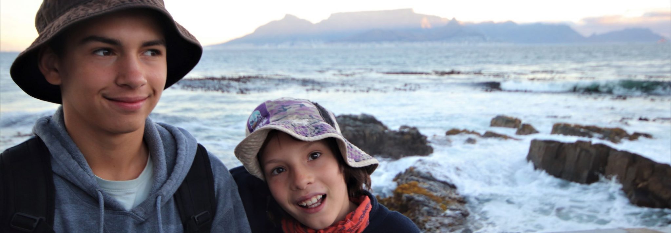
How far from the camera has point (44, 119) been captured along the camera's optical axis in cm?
180

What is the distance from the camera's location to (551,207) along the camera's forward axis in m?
6.38

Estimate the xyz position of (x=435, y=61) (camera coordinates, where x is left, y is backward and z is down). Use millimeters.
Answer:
(-15047, -70000, -8297)

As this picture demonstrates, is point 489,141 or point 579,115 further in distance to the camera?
point 579,115

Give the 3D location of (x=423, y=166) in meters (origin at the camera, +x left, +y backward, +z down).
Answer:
(-1.37, -7.32, 0.79)

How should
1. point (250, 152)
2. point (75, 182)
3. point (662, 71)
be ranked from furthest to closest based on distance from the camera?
point (662, 71) → point (250, 152) → point (75, 182)

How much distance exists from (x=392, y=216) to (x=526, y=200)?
5.05m

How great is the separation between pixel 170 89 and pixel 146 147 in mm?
23674

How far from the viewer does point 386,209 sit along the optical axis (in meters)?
2.32

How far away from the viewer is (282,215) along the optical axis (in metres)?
2.32

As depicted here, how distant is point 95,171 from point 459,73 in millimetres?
42156

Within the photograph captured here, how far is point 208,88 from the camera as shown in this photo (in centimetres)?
2531

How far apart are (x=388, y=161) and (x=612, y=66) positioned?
154ft

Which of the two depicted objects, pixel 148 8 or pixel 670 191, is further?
pixel 670 191

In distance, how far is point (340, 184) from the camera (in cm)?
225

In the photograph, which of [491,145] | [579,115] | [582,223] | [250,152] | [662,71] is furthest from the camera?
[662,71]

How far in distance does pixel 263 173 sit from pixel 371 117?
29.5 ft

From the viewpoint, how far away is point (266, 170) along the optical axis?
2189 mm

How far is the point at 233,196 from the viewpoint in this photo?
204cm

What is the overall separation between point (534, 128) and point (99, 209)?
12230mm

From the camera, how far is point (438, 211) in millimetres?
5328

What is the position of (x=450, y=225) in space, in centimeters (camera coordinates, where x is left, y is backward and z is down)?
(-126, -514, 120)
